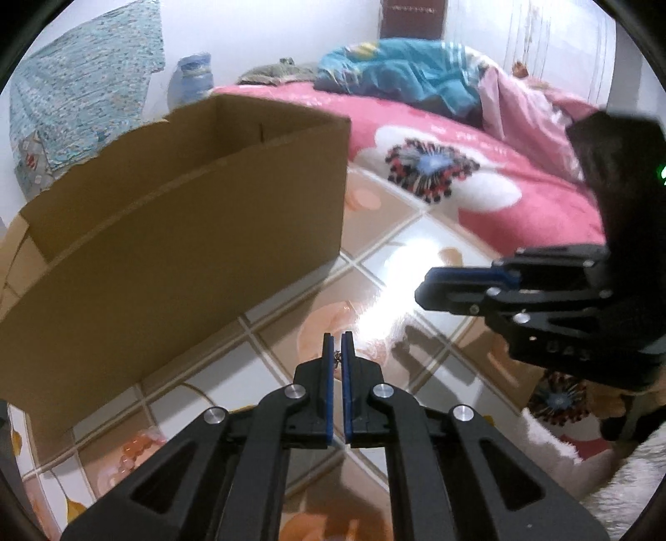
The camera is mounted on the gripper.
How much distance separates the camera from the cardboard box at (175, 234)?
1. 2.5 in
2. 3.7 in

2.

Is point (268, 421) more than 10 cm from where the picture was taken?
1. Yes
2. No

2.

